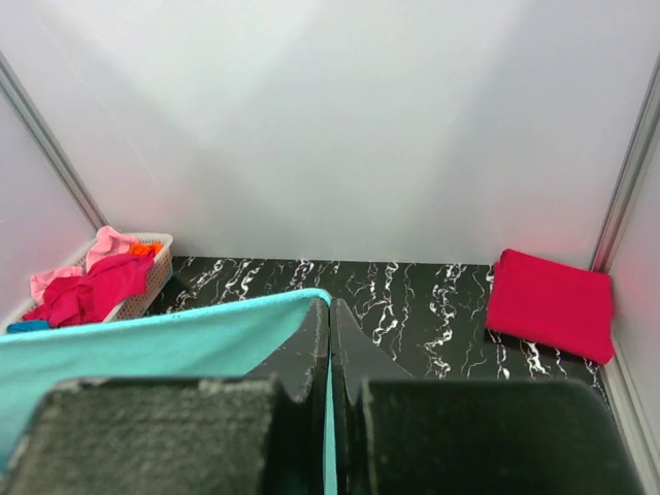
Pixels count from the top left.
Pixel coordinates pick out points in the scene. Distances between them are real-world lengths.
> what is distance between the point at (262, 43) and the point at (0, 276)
It comes to 73.5cm.
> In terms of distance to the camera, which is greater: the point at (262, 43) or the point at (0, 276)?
The point at (0, 276).
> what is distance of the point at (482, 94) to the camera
Maybe 66.2cm.
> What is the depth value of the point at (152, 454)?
It's roughly 3.1cm from the lens.
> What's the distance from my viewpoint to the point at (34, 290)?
It's about 90.7cm away.
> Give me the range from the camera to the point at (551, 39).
58.9cm.
